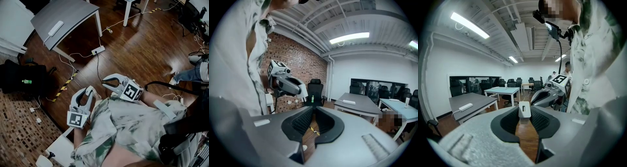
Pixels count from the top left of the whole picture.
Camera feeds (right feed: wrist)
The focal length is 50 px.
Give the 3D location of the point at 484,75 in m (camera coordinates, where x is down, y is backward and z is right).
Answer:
(-0.403, -2.256, -2.078)

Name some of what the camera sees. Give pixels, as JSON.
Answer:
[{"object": "small white charger", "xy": [524, 108]}]

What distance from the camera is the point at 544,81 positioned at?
373.3 centimetres

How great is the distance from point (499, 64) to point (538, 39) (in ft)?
9.949

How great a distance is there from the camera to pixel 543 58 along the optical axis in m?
3.161

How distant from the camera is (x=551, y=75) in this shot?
359.2 centimetres

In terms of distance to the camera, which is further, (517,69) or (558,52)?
(517,69)

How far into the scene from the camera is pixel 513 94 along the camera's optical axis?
1768mm

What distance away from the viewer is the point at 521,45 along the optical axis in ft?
5.794

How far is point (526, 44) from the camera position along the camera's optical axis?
167.8 centimetres

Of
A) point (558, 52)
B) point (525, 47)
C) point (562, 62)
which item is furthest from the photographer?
point (562, 62)

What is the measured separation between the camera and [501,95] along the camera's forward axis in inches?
116.81

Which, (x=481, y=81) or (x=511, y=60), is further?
(x=511, y=60)

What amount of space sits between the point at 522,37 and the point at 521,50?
0.912m

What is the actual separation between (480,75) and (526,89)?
332.8 centimetres

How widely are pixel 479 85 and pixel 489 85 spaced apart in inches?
17.08

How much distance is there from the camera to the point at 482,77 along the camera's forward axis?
7.391 ft

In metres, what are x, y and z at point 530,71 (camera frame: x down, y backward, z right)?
(-0.865, -3.885, 0.632)
